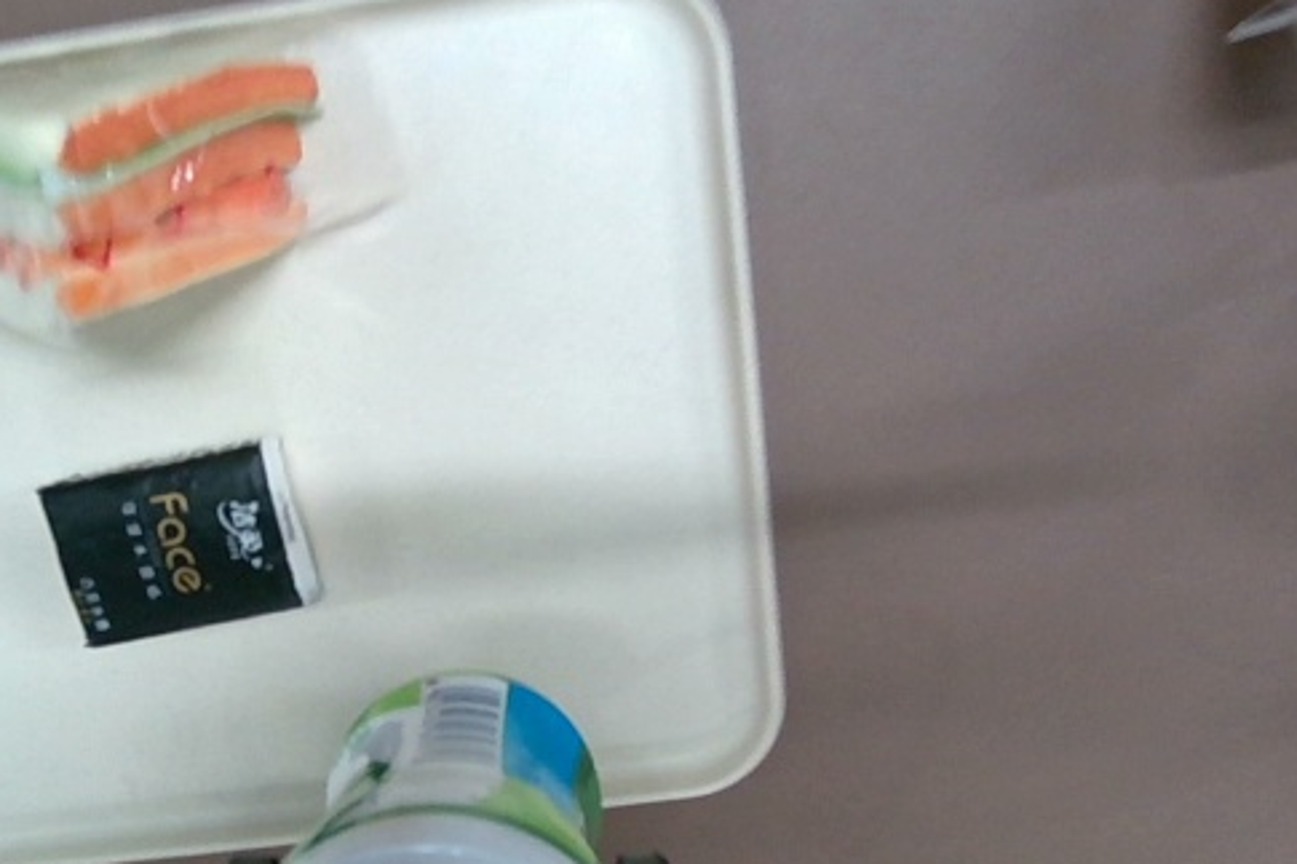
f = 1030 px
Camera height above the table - 33.3 cm
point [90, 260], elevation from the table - 9.4 cm
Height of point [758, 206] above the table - 0.0 cm
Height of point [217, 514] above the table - 2.9 cm
